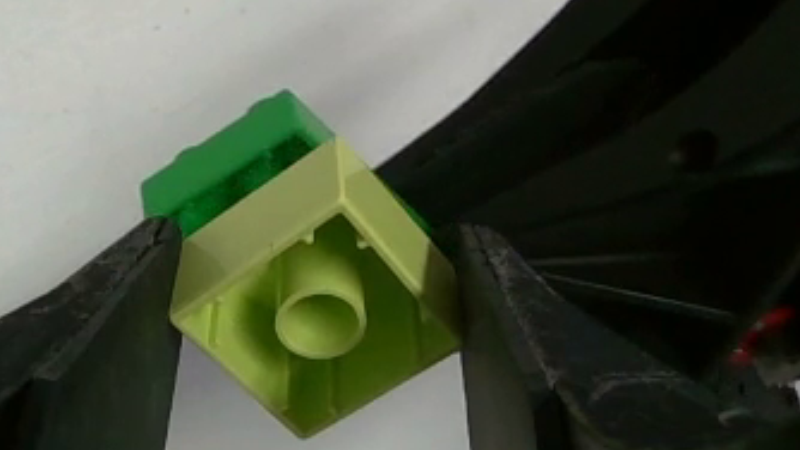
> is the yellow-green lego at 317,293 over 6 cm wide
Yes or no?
no
